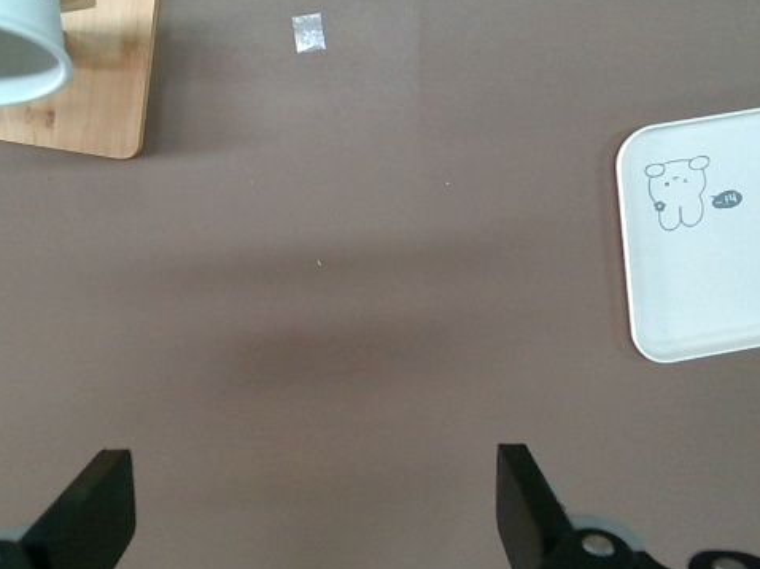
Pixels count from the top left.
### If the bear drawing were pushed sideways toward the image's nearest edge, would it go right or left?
right

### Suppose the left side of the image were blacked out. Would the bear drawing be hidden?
no

